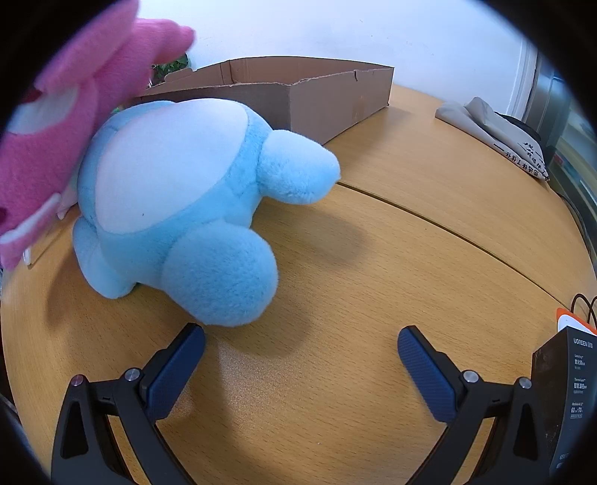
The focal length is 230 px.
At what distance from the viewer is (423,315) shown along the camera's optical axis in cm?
12.1

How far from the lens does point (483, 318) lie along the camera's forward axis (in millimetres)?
116

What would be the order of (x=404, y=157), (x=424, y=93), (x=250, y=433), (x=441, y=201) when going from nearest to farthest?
(x=250, y=433) → (x=441, y=201) → (x=404, y=157) → (x=424, y=93)

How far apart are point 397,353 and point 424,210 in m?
0.128

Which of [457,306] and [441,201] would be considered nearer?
[457,306]

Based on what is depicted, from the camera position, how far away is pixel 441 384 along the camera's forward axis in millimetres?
62

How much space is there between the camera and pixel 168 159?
8.2 centimetres

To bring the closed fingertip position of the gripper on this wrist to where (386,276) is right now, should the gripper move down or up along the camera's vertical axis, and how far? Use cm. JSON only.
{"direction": "up", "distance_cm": 2.5}

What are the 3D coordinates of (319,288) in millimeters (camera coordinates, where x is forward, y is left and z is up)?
(133, -11, -17)

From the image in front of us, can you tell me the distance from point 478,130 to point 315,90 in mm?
422

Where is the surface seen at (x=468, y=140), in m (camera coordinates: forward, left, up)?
(0.316, -0.330, 0.232)

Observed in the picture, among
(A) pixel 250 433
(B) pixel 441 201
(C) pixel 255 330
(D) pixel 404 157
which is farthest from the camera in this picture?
(D) pixel 404 157

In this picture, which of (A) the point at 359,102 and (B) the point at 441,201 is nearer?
(B) the point at 441,201

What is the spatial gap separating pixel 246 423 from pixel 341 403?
0.047m

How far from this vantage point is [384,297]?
0.423 ft

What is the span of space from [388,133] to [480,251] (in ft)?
0.701

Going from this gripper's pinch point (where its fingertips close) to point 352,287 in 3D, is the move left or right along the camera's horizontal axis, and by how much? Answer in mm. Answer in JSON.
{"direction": "right", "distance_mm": 29}

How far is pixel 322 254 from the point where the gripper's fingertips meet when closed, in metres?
0.045

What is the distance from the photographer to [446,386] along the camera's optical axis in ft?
0.194

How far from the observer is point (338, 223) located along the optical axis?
165 millimetres

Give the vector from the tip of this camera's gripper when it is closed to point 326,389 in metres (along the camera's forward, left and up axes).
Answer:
(-0.030, -0.011, -0.028)

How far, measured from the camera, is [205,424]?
0.279 ft

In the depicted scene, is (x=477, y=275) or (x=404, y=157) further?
(x=404, y=157)

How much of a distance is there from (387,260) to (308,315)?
2.56 inches

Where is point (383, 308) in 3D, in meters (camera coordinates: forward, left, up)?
(0.125, -0.048, -0.029)

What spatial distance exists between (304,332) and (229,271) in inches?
2.29

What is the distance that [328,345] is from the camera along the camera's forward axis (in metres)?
0.113
